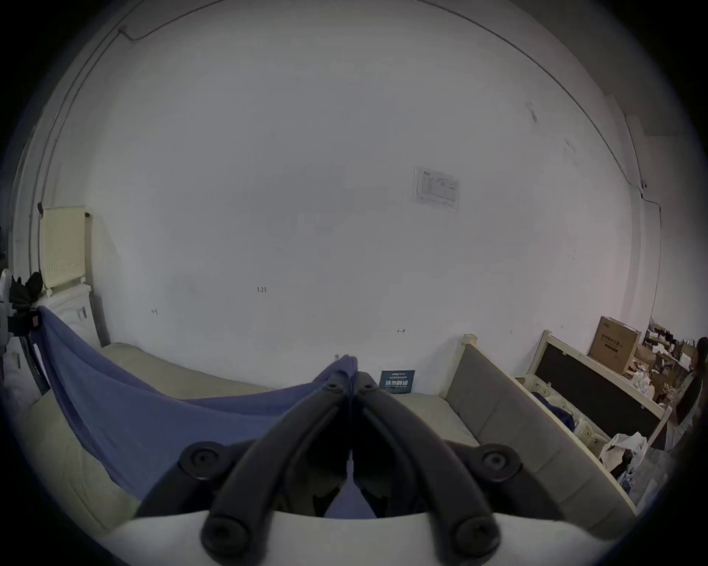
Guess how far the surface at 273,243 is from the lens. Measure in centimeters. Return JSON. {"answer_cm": 85.4}
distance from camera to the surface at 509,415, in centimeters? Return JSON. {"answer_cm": 49.6}
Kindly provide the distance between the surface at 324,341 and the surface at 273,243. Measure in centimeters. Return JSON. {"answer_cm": 50.8}
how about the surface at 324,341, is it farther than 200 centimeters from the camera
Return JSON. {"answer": false}
